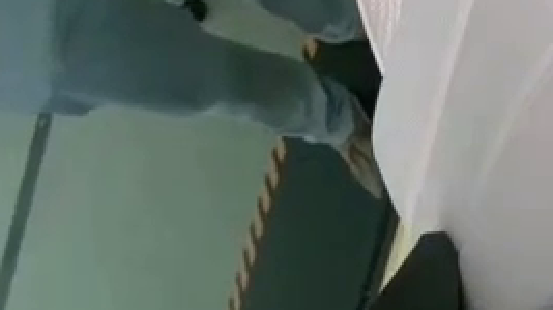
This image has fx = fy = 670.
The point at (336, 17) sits 124.5 cm from the camera.
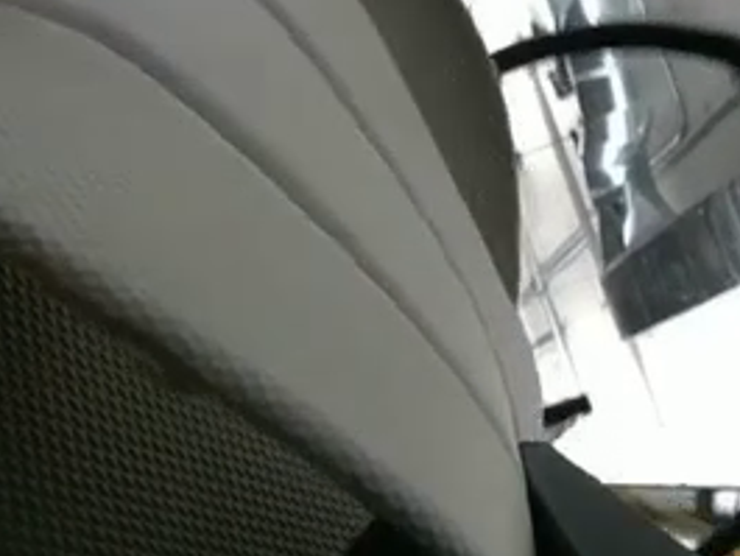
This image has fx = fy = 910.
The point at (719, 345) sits 339.9 cm from the camera.
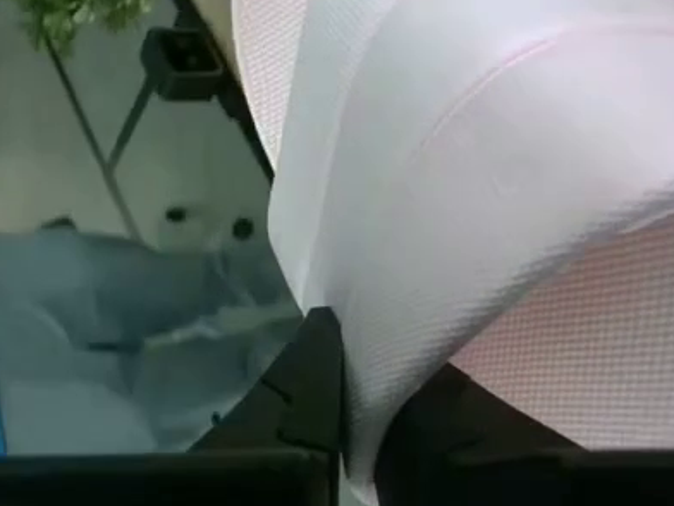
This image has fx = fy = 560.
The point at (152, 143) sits 209.9 cm from the camera.
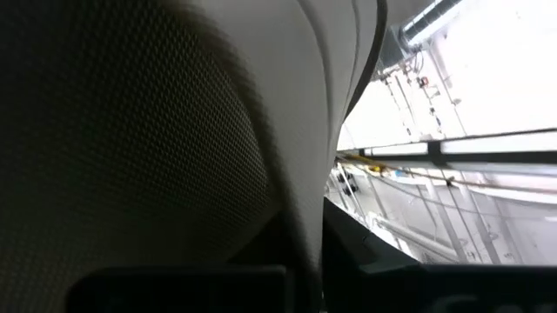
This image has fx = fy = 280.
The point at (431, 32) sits 202.6 cm from the camera.
